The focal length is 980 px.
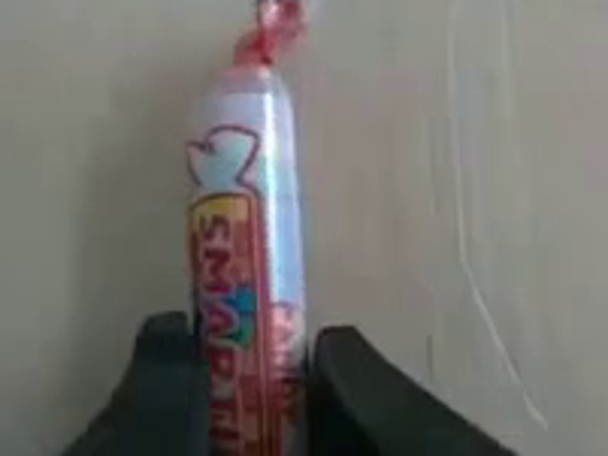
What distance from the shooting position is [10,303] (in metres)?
0.09

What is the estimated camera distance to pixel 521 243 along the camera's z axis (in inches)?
3.77

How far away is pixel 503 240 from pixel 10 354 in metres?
0.05

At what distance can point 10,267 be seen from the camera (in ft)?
0.28

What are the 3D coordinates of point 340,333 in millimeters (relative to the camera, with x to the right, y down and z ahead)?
(3, 9, 86)

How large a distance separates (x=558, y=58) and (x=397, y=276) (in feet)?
0.09

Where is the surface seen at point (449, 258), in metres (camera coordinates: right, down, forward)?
(0.013, 0.003, 0.094)

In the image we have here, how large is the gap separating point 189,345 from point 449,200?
1.11 inches

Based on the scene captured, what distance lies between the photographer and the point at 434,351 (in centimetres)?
9.2

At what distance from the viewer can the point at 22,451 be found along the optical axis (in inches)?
3.23

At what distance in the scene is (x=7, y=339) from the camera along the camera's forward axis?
0.08 m

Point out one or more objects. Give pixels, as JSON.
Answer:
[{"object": "thin red-and-white candy stick", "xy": [246, 258]}]

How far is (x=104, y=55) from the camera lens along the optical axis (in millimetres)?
91

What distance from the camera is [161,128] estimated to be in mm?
91

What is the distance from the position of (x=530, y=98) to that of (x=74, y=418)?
0.175ft
